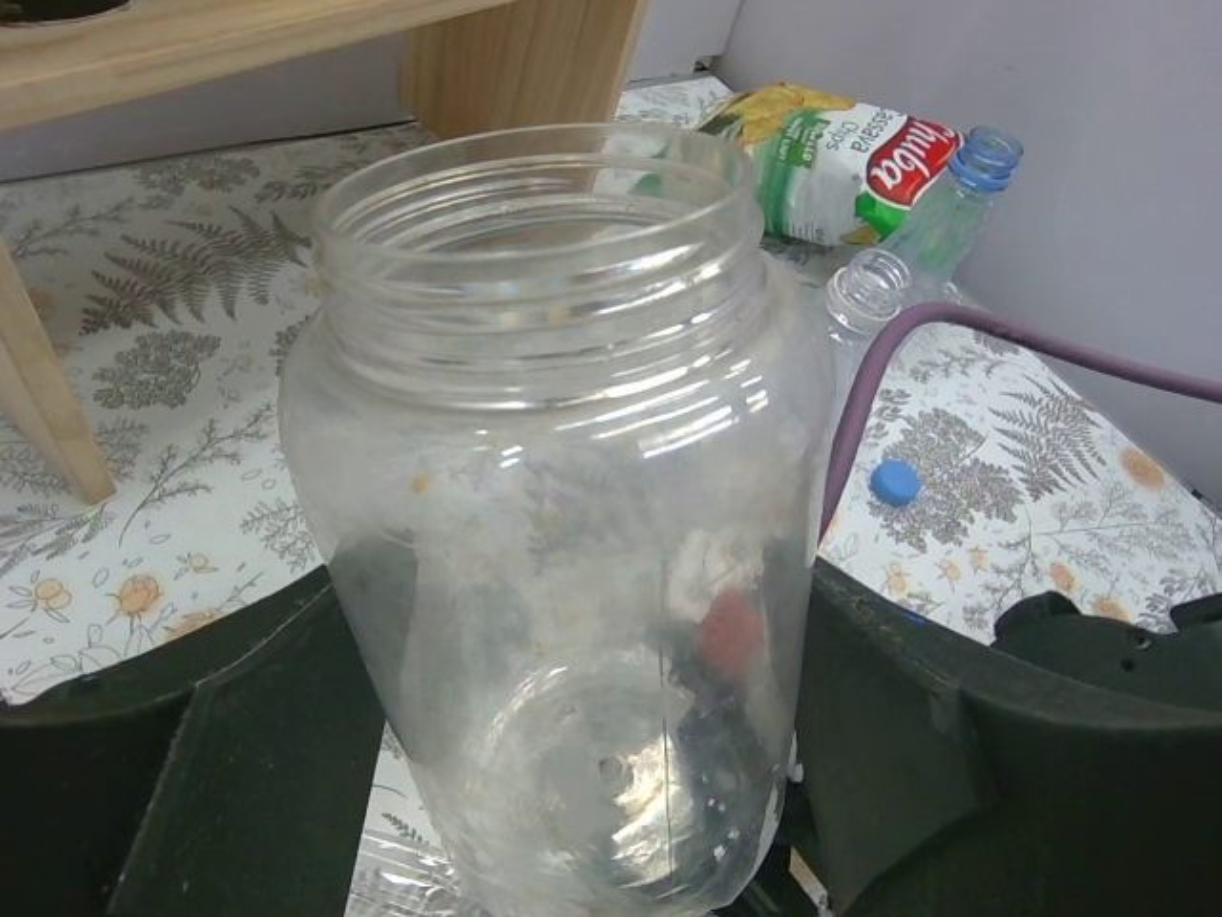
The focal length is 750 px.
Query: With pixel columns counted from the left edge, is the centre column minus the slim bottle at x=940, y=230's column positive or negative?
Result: negative
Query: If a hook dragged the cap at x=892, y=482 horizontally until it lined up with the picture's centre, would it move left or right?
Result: left
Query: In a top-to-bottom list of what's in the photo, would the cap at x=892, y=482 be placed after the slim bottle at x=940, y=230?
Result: yes
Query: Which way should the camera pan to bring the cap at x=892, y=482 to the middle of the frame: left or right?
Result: right
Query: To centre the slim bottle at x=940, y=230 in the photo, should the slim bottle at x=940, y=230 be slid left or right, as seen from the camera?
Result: left
